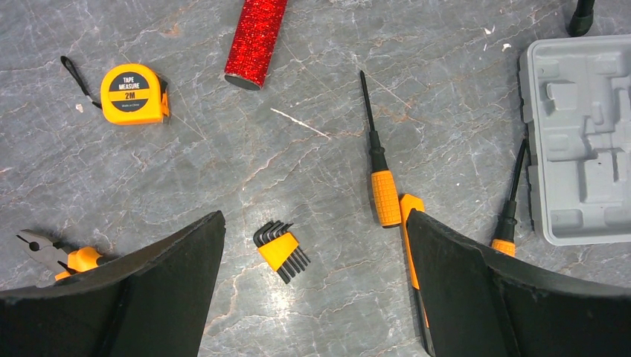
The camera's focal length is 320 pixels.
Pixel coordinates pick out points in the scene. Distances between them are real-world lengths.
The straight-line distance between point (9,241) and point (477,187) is 48 centimetres.
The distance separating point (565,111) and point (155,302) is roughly 39 centimetres.
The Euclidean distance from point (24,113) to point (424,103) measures 42 centimetres.
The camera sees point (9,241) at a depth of 33 centimetres.
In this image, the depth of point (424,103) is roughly 33 centimetres.
